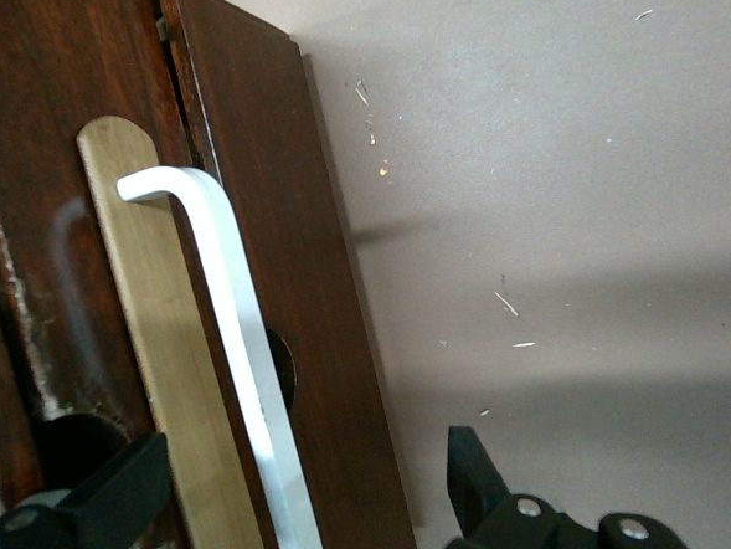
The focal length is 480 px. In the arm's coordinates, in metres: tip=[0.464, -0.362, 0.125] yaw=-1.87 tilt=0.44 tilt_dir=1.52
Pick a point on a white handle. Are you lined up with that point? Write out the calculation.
White handle: pixel (228, 313)
Spot straight below the gripper: (307, 438)
Error right in the image ≈ -0.011 m
Error up in the image ≈ 0.050 m
Image right, in the arm's axes = (cos(yaw), sin(yaw)) = (cos(-1.87), sin(-1.87)) = (-0.295, -0.956)
Image up, in the arm's axes = (-sin(yaw), cos(yaw)) = (0.956, -0.295)
Move = error right · image right + error up · image up = -0.011 · (-0.295, -0.956) + 0.050 · (0.956, -0.295) = (0.051, -0.004) m
Goal = tip + move = (0.464, -0.362) + (0.051, -0.004) = (0.515, -0.366) m
Distance to move = √(0.051² + (-0.004)²) = 0.051 m
Lined up (within 0.02 m)? 0.051 ≥ 0.02, so no
